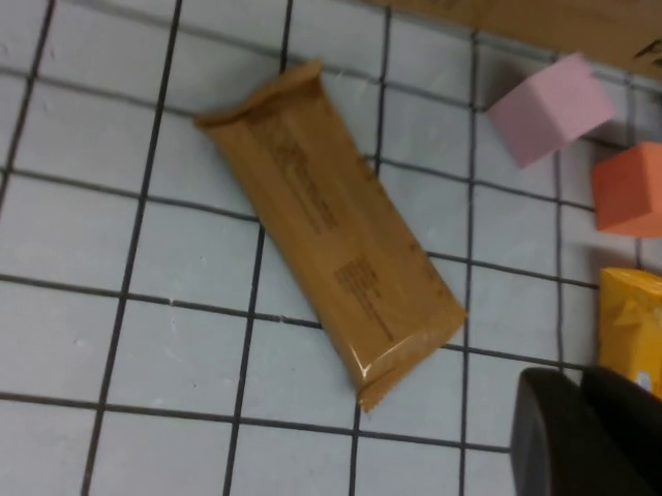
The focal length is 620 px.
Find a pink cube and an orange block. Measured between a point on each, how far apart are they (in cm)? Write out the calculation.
Pink cube: pixel (562, 102), depth ≈ 29.0 cm
Orange block: pixel (626, 180), depth ≈ 30.6 cm
Gap across the image ≈ 5.0 cm
Depth gap = 30.6 - 29.0 = 1.6 cm
Distance = √(gap across the image² + depth gap²) = √(5.0² + 1.6²) = 5.2 cm
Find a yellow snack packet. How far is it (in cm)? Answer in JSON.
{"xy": [631, 293], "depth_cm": 29.9}
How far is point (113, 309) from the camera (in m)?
0.23
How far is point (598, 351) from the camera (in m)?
0.31
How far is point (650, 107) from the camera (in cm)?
36.1
